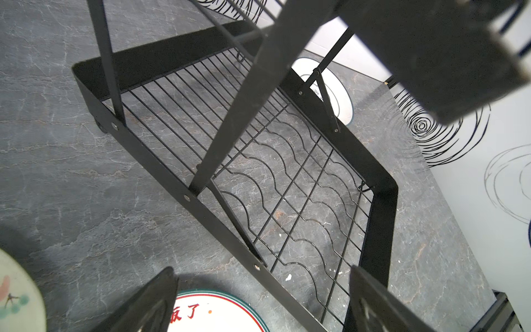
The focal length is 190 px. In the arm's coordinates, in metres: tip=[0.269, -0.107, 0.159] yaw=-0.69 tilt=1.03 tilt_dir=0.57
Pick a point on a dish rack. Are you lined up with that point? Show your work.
Dish rack: pixel (294, 198)
Going straight down, the gripper lands at: (204, 272)
Offset right in the picture ≈ 0.128 m
Offset up in the picture ≈ 0.101 m
Picture right, in the arm's axes = (cos(yaw), sin(yaw)) = (cos(-0.69), sin(-0.69)) = (0.771, -0.637)
Picture up, in the arm's axes = (-sin(yaw), cos(yaw)) = (0.637, 0.771)
Move = offset right × picture right + offset up × picture up = 0.128 × (0.771, -0.637) + 0.101 × (0.637, 0.771) = (0.163, -0.004) m
New position = tip + move = (0.269, -0.107) + (0.163, -0.004) = (0.432, -0.111) m
Length of the move = √(0.163² + (-0.004)²) = 0.163 m
Lined up (within 0.02 m)? 0.163 ≥ 0.02, so no
